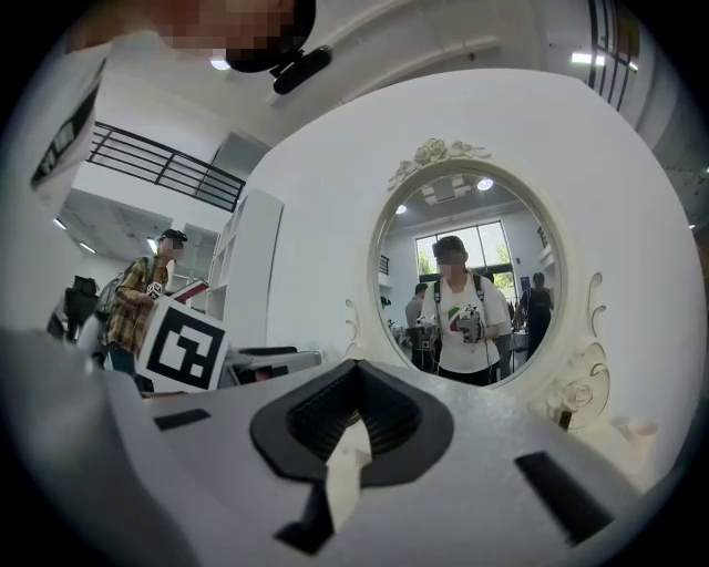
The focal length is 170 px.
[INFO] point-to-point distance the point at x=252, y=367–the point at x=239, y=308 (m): 0.881
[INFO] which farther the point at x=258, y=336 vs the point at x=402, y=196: point at x=258, y=336
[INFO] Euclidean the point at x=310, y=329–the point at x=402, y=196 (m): 0.578
